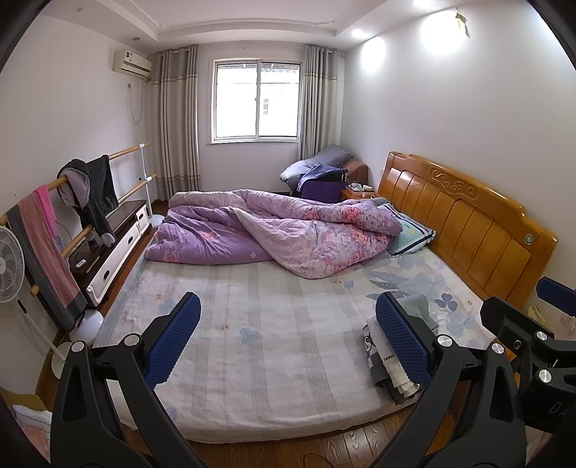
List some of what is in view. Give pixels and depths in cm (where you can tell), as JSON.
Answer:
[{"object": "pillow", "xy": [410, 234], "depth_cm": 143.7}, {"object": "crumpled purple duvet", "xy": [273, 234], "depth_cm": 126.9}, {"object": "wooden headboard", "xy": [468, 223], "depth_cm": 108.3}, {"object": "white fan", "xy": [11, 266]}]

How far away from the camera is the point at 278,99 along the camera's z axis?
3140 mm

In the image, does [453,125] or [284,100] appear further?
[284,100]

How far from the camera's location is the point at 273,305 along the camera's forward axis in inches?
38.78

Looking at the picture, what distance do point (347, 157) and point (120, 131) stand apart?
10.216 feet

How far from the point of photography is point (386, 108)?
2059mm

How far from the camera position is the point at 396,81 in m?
1.749

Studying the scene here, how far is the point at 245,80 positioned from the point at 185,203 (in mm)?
2522

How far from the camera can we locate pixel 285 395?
599 millimetres

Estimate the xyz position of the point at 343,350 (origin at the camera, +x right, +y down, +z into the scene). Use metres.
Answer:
(0.226, 0.474, 0.767)

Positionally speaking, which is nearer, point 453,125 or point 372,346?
point 372,346

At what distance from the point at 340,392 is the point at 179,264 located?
1.060m

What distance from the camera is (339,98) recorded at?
10.272 feet

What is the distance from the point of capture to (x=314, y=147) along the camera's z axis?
3387 mm

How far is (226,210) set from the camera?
1.504m

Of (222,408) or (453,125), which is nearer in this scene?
(222,408)

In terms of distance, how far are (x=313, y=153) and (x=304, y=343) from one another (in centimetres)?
315.2

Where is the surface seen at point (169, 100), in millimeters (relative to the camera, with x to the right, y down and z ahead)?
(-1781, -1986, 2577)
